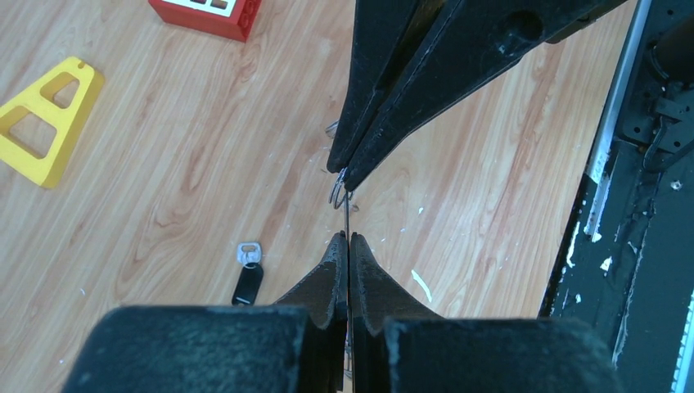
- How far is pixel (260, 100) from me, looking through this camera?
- 368 mm
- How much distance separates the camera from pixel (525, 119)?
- 362 mm
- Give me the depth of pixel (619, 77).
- 370 mm
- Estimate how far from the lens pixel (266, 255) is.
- 342 mm
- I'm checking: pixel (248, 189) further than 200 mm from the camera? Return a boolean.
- True
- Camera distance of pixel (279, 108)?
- 366 mm
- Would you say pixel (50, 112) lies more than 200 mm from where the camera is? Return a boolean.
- True
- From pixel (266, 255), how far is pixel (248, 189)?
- 68 mm
